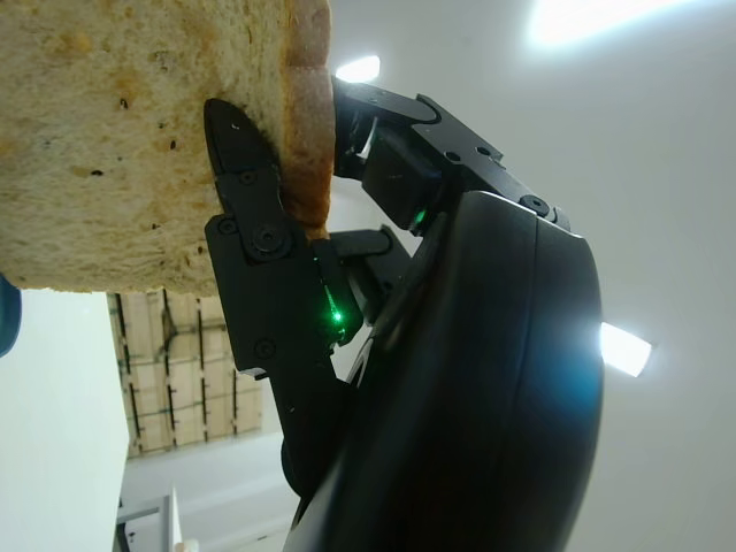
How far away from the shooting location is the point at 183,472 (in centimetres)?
306.6

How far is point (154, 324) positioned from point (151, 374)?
0.418 meters

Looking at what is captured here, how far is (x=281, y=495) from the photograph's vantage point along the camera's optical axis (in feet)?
11.419

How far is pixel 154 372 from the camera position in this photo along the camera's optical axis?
9.170 feet

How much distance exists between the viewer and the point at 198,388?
2948 millimetres

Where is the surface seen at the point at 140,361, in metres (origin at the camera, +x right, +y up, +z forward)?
(-1.725, -0.712, 2.739)

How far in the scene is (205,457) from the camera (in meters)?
3.114

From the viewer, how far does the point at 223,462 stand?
3.187m

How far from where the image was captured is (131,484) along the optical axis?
2.901m

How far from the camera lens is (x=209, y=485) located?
318.7 cm

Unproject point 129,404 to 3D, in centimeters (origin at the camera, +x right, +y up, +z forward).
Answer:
(-184.7, -106.7, 277.9)

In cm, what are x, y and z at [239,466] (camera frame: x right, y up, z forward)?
(-111.8, -183.2, 325.6)

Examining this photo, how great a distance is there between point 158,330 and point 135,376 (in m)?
0.414

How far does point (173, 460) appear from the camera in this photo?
3.014 m
